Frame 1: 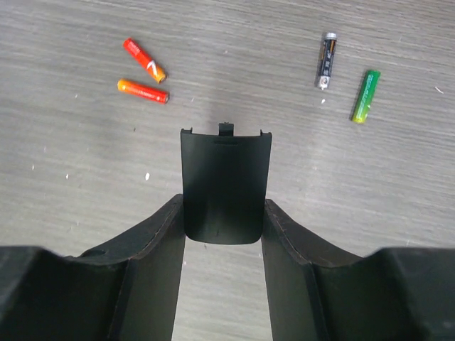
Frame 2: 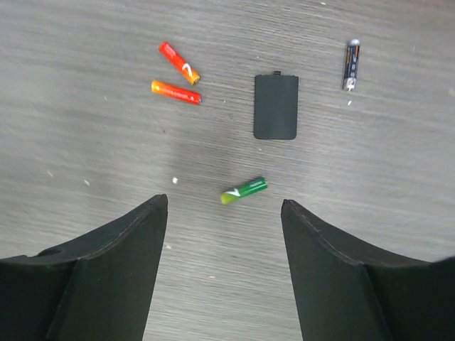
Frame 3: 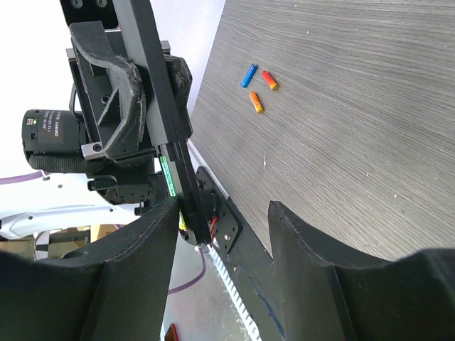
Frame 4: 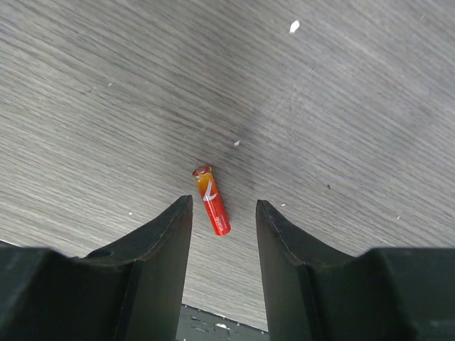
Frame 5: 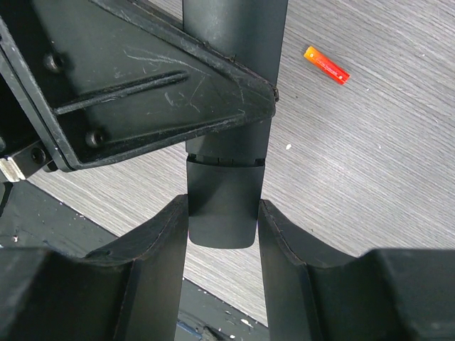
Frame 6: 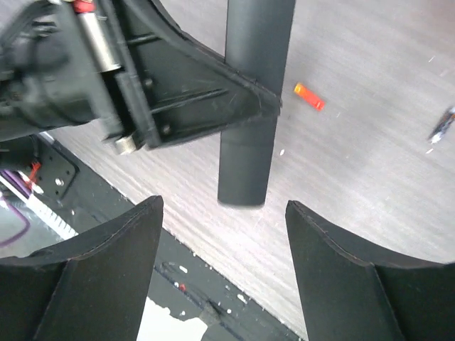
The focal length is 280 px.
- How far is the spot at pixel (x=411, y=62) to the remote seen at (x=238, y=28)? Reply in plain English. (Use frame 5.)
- The straight-line distance between the spot at pixel (x=411, y=62) and the remote seen at (x=238, y=28) is 20.3 cm.
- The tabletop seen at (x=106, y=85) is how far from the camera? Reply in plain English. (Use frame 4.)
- The tabletop seen at (x=106, y=85) has a depth from the camera of 13.5 cm.
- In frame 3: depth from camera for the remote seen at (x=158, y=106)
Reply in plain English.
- Seen from the camera, the remote seen at (x=158, y=106) lies at a depth of 12.7 cm.
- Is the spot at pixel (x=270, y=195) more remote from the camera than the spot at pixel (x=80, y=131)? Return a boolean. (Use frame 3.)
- true
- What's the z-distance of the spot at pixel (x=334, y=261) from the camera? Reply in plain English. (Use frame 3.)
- The spot at pixel (x=334, y=261) is at a depth of 6.6 cm.
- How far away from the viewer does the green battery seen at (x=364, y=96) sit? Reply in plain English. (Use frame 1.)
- The range from the camera to the green battery seen at (x=364, y=96) is 22.7 cm.
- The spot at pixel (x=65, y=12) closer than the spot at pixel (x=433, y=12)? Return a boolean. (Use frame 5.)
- true
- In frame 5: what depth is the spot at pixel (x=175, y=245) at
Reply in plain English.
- The estimated depth of the spot at pixel (x=175, y=245) from the camera is 10.0 cm.
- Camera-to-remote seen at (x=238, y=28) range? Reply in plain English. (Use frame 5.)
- The picture puts the remote seen at (x=238, y=28) at a depth of 9.8 cm.
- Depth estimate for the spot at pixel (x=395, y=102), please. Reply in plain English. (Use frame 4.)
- The depth of the spot at pixel (x=395, y=102) is 14.4 cm.
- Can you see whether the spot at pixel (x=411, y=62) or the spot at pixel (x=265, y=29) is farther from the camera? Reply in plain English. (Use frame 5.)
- As for the spot at pixel (x=411, y=62) and the spot at pixel (x=265, y=29), the farther away is the spot at pixel (x=411, y=62).
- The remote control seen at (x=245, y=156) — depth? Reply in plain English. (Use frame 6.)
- The remote control seen at (x=245, y=156) appears at a camera distance of 19.8 cm.
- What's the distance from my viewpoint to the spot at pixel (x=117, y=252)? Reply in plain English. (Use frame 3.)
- From the lens, the spot at pixel (x=117, y=252) is about 7.5 cm away.
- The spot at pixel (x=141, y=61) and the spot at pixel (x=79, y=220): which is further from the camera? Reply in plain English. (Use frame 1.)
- Of the spot at pixel (x=141, y=61) and the spot at pixel (x=79, y=220), the one farther from the camera is the spot at pixel (x=79, y=220).
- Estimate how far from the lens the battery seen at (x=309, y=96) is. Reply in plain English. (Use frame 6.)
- Along the camera's viewing axis, the battery seen at (x=309, y=96) is 34.5 cm out.
